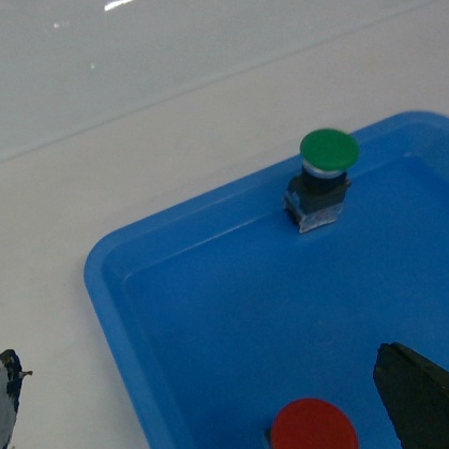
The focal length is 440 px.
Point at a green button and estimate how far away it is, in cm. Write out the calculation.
Location: (329, 148)
Edges: (300, 150), (358, 150)
Apparent size = 358 − 300 = 58 px
Physical size ≈ 3.7 cm
Distance from the camera = focal length × physical size / apparent size = 440 × 3.7 / 58 = 28.1 cm
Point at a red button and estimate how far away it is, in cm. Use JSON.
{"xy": [315, 443], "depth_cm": 18.9}
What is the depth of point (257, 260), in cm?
32.8
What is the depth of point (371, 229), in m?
0.332
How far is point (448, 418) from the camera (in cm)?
7.9
